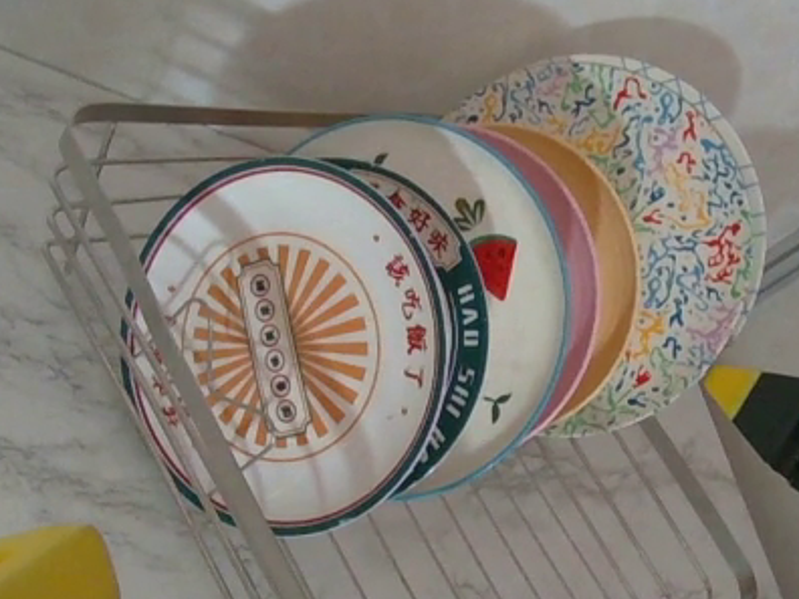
Query: Is the claim 'the plain pink plate @ (567, 220) is not on the left side of the photo' correct?
Result: Yes.
Query: Would it be wrong to say the part of the plain pink plate @ (567, 220) is in the right half of the picture?
Result: No.
